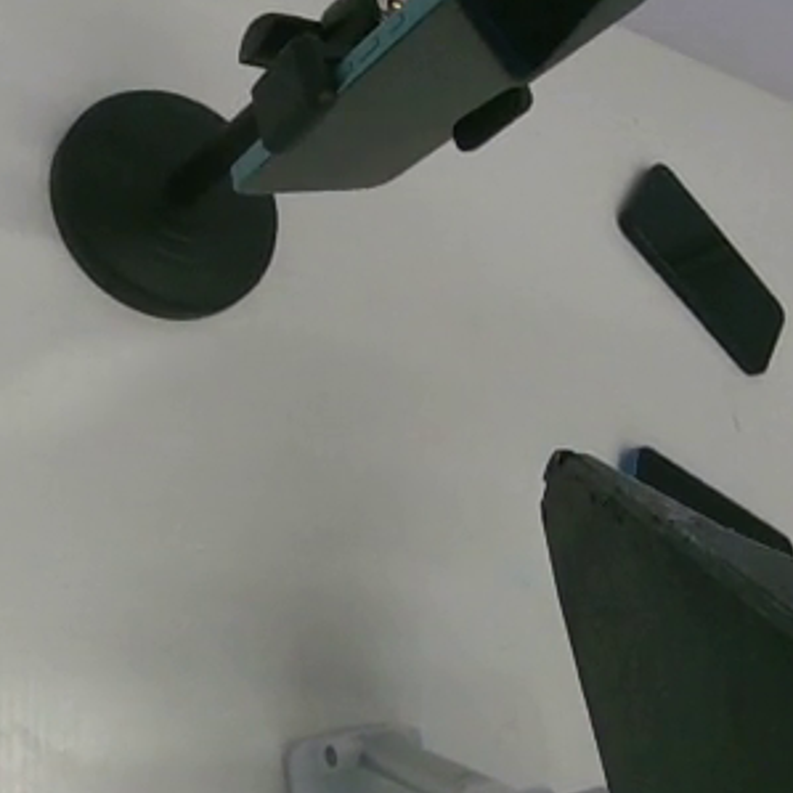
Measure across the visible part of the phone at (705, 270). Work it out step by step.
Physical size ≈ 14.8 cm
Edges: (634, 186), (773, 349)
Apparent size = √((773 - 634)² + (349 - 186)²) = 214 px
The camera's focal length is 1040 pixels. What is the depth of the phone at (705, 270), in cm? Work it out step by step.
Distance from the camera = focal length · physical size / apparent size = 1040 · 14.8 / 214 = 71.9 cm
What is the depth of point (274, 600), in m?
0.457
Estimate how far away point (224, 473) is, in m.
0.464
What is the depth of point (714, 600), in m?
0.095
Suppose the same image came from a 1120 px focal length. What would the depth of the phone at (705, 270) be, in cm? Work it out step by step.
Distance from the camera = focal length · physical size / apparent size = 1120 · 14.8 / 214 = 77.5 cm
